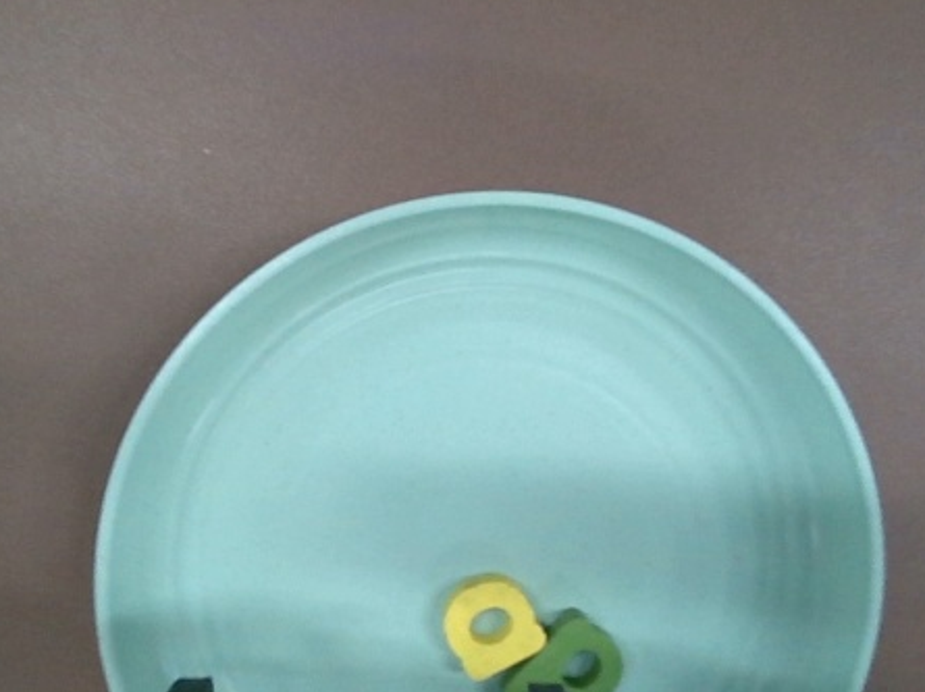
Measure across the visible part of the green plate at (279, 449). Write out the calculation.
True size ≈ 19.5 cm
Edges: (110, 691), (847, 407)
Apparent size = √((847 − 110)² + (691 − 407)²) = 790 px
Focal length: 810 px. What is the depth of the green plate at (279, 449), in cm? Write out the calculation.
Depth = focal length × true size ÷ apparent size = 810 × 19.5 ÷ 790 = 20.0 cm
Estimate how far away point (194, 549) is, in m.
0.211
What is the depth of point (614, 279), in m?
0.205
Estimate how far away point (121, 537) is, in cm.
19.5
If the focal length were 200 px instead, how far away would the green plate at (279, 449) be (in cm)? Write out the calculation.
Depth = focal length × true size ÷ apparent size = 200 × 19.5 ÷ 790 = 4.9 cm
